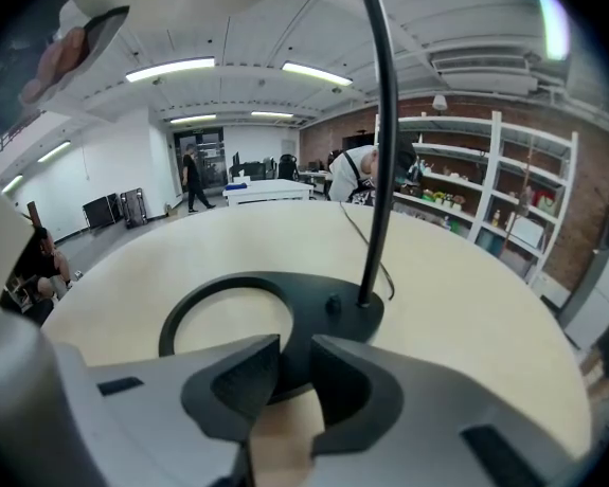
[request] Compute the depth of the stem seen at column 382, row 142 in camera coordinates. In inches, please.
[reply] 3.9 inches
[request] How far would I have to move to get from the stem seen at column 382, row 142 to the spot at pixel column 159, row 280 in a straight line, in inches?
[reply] 12.3 inches
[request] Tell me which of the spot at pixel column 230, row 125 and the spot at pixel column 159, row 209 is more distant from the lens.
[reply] the spot at pixel column 230, row 125
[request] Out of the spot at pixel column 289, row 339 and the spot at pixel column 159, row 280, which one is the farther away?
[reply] the spot at pixel column 159, row 280
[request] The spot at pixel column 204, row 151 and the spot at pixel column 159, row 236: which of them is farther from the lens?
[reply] the spot at pixel column 204, row 151
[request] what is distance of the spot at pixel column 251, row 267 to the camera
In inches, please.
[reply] 8.9 inches
